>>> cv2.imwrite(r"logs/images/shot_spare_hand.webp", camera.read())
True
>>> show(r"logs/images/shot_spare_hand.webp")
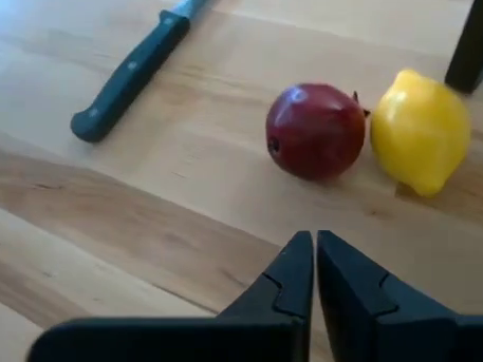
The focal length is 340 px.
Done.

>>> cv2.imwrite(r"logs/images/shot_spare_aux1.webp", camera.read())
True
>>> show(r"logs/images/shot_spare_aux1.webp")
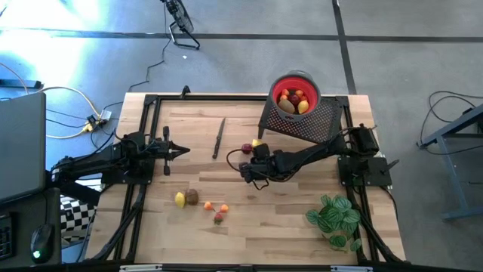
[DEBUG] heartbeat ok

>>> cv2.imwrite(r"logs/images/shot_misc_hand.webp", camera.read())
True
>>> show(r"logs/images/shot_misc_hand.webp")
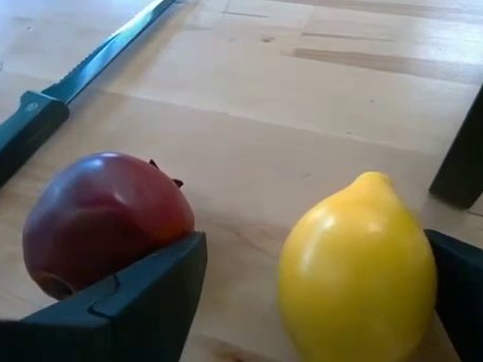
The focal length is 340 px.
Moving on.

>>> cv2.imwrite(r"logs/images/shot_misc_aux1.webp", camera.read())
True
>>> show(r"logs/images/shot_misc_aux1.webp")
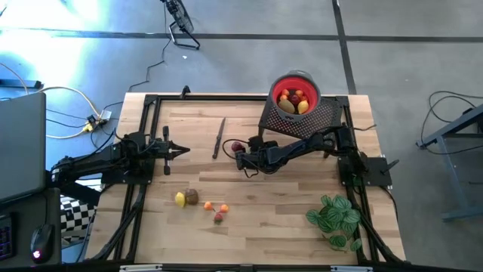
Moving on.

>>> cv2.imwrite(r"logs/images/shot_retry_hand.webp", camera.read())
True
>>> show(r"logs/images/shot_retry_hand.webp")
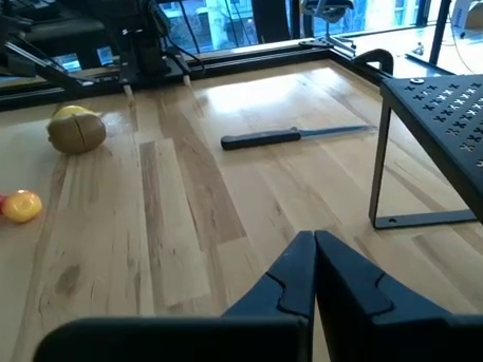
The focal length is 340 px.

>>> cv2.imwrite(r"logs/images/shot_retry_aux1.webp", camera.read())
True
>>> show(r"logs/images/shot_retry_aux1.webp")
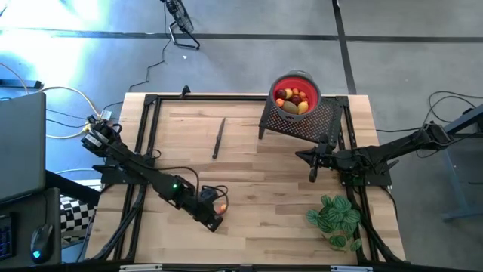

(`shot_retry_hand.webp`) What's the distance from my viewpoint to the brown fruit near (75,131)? 18.4 in.
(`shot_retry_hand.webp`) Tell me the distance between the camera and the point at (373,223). 12.1 in.
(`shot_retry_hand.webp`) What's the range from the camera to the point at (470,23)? 140.0 in.
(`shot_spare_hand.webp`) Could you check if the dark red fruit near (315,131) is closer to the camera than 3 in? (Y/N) N.
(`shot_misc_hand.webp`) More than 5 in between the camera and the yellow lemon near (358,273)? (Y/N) N.
